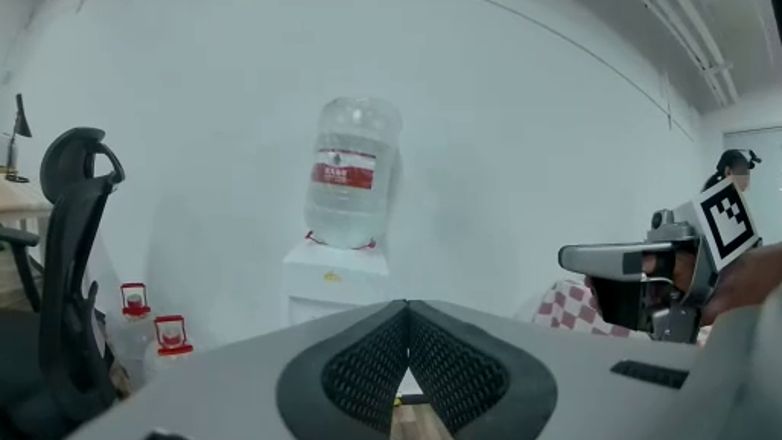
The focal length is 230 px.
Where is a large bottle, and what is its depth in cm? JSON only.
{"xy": [359, 131], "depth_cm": 62.5}
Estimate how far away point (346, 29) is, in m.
0.841
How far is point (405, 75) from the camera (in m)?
0.893
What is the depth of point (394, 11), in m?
0.879
